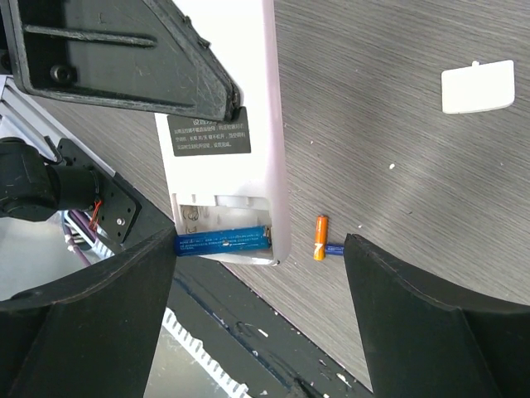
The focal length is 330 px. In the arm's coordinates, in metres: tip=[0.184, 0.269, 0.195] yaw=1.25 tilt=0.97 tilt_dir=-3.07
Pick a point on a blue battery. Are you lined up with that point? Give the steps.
Blue battery: at (243, 240)
Spot straight below the gripper: (260, 237)
Gap right in the image ≈ 0.003 m
Gap up in the image ≈ 0.001 m
Image right, in the arm's axes = (cos(yaw), sin(yaw)) = (cos(1.25), sin(1.25)) = (0.315, 0.949)
Image up, in the arm's axes = (-sin(yaw), cos(yaw)) = (-0.949, 0.315)
Move = gap right × image right + gap up × image up = 0.003 × (0.315, 0.949) + 0.001 × (-0.949, 0.315) = (0.000, 0.003) m
Goal = tip + move = (0.184, 0.269) + (0.000, 0.003) = (0.184, 0.272) m
Length of the move = √(0.000² + 0.003²) = 0.003 m
Lined up (within 0.02 m)? 0.003 < 0.02, so yes
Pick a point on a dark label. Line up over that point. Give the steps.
Dark label: at (195, 137)
Spot straight below the gripper: (260, 237)
Gap right in the image ≈ -0.012 m
Gap up in the image ≈ 0.041 m
Image right, in the arm's axes = (cos(yaw), sin(yaw)) = (cos(1.25), sin(1.25)) = (0.315, 0.949)
Image up, in the arm's axes = (-sin(yaw), cos(yaw)) = (-0.949, 0.315)
Move = gap right × image right + gap up × image up = -0.012 × (0.315, 0.949) + 0.041 × (-0.949, 0.315) = (-0.043, 0.002) m
Goal = tip + move = (0.184, 0.269) + (-0.043, 0.002) = (0.141, 0.271) m
Length of the move = √((-0.043)² + 0.002²) = 0.043 m
Lined up already (within 0.02 m)? 0.043 ≥ 0.02, so no
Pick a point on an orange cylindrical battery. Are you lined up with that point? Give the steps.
Orange cylindrical battery: at (320, 232)
Spot straight below the gripper: (260, 237)
Gap right in the image ≈ -0.029 m (measured parallel to the ground, though from here the point appears right of the landing spot)
Gap up in the image ≈ -0.016 m
Image right, in the arm's axes = (cos(yaw), sin(yaw)) = (cos(1.25), sin(1.25)) = (0.315, 0.949)
Image up, in the arm's axes = (-sin(yaw), cos(yaw)) = (-0.949, 0.315)
Move = gap right × image right + gap up × image up = -0.029 × (0.315, 0.949) + (-0.016) × (-0.949, 0.315) = (0.006, -0.033) m
Goal = tip + move = (0.184, 0.269) + (0.006, -0.033) = (0.190, 0.236) m
Length of the move = √(0.006² + (-0.033)²) = 0.034 m
Lined up (within 0.02 m)? 0.034 ≥ 0.02, so no
